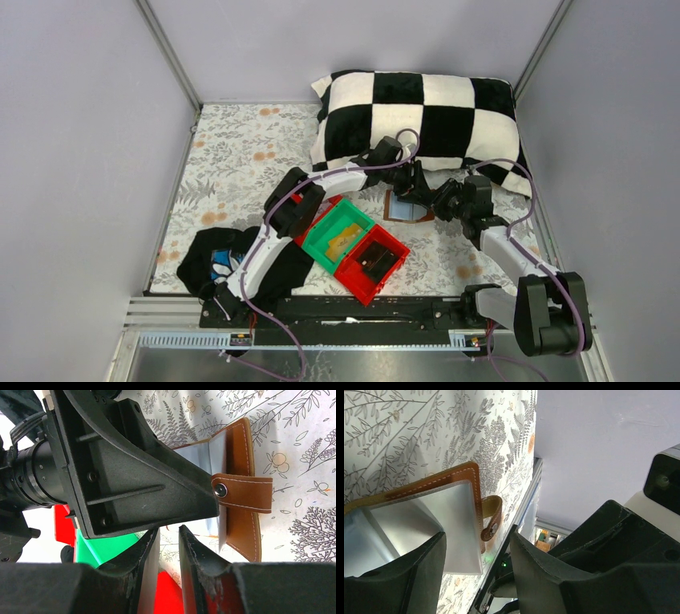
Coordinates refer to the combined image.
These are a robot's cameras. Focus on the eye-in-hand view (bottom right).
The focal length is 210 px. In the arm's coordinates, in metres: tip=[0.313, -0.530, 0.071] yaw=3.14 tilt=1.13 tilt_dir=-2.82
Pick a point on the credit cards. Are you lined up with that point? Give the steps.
Credit cards: at (457, 519)
Where the gripper would land if lowered straight down: (478, 533)
Error right in the image ≈ -0.011 m
Error up in the image ≈ 0.016 m
Image right, in the arm's axes = (cos(yaw), sin(yaw)) = (cos(3.14), sin(3.14)) = (-1.000, 0.002)
Image up, in the arm's axes = (-sin(yaw), cos(yaw)) = (-0.002, -1.000)
Move = error right · image right + error up · image up = -0.011 · (-1.000, 0.002) + 0.016 · (-0.002, -1.000) = (0.011, -0.016) m
Goal = tip + move = (0.313, -0.530) + (0.011, -0.016) = (0.324, -0.546) m
Length of the move = √(0.011² + (-0.016)²) = 0.019 m
Lined up (within 0.02 m)? 0.019 < 0.02, so yes
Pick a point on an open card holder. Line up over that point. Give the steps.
Open card holder: at (435, 483)
Where the gripper would land if lowered straight down: (478, 533)
Error right in the image ≈ -0.015 m
Error up in the image ≈ 0.041 m
Image right, in the arm's axes = (cos(yaw), sin(yaw)) = (cos(3.14), sin(3.14)) = (-1.000, 0.002)
Image up, in the arm's axes = (-sin(yaw), cos(yaw)) = (-0.002, -1.000)
Move = error right · image right + error up · image up = -0.015 · (-1.000, 0.002) + 0.041 · (-0.002, -1.000) = (0.015, -0.041) m
Goal = tip + move = (0.313, -0.530) + (0.015, -0.041) = (0.328, -0.571) m
Length of the move = √(0.015² + (-0.041)²) = 0.044 m
Already lined up (within 0.02 m)? 0.044 ≥ 0.02, so no
